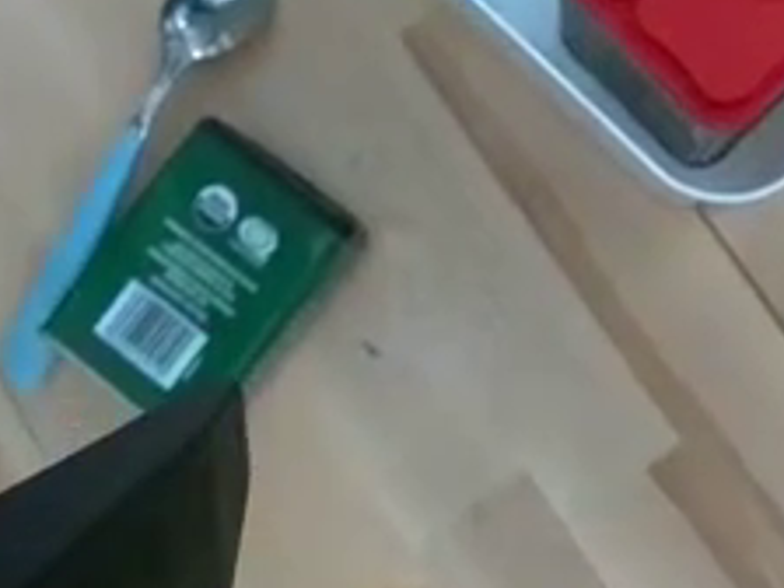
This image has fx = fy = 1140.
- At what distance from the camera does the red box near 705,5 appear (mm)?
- Approximately 267 mm
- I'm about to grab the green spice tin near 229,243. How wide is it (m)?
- Approximately 0.080 m
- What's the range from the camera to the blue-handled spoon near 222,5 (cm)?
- Approximately 36.0 cm
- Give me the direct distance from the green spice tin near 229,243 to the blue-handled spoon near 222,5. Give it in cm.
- Approximately 8.2 cm
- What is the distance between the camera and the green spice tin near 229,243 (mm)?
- Approximately 329 mm
